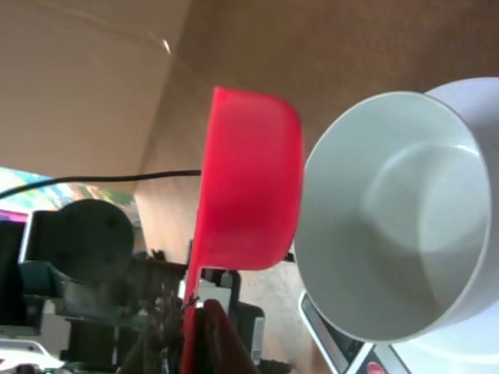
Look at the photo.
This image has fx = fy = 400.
length the scoop @ (252, 165) please
Give it in centimetres. Answer in JSON. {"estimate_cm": 5.3}
Test: the scoop @ (252, 165) width greater than 1 centimetre? Answer in JSON. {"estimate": true}
depth from camera for the scoop @ (252, 165)
Give it in centimetres. Answer in JSON. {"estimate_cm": 11.0}
